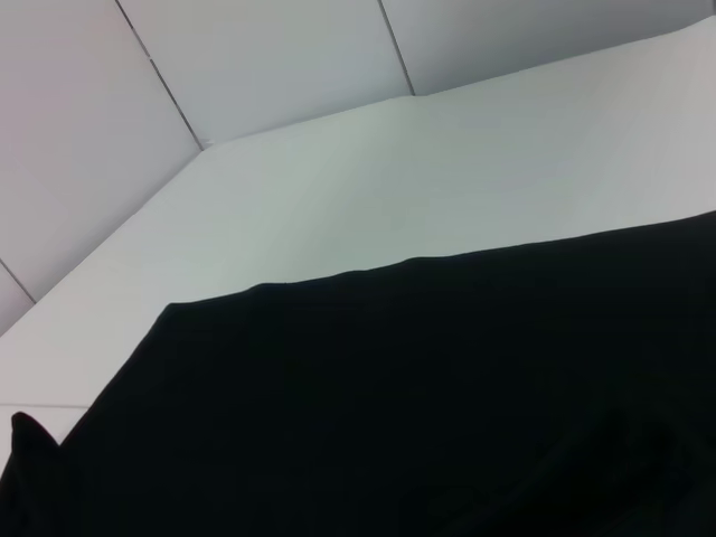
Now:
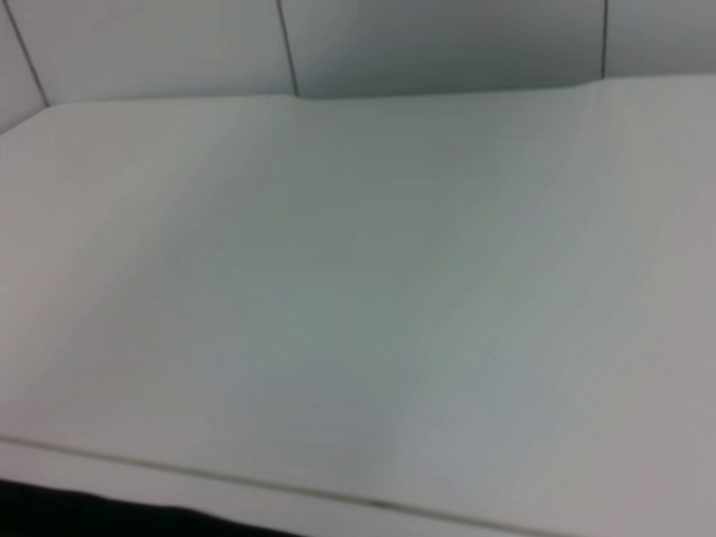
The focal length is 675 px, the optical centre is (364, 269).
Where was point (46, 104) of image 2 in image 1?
[201, 148]
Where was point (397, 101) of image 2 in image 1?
[507, 80]
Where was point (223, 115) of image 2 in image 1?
[349, 127]
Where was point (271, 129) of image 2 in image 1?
[393, 130]
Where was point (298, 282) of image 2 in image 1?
[434, 258]
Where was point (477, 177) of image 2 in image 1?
[592, 135]
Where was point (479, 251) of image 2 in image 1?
[600, 202]
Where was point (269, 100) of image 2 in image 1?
[387, 105]
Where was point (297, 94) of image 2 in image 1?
[413, 94]
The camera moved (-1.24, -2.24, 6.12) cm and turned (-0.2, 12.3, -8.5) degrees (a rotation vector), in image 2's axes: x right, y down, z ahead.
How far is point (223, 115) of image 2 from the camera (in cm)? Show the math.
In image 1: (349, 127)
Lens distortion: small
Without the rotation = (349, 127) rotated by (0.2, -12.3, 8.5) degrees = (224, 109)
Parallax in y = 109 - 115 = -6 px, too small to triangulate
Depth by eye ≈ 87.2 cm
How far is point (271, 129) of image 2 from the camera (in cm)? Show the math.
In image 1: (393, 130)
Lens distortion: small
Without the rotation = (393, 130) rotated by (0.2, -12.3, 8.5) degrees = (268, 121)
Parallax in y = 121 - 129 = -8 px, too small to triangulate
Depth by eye ≈ 81.1 cm
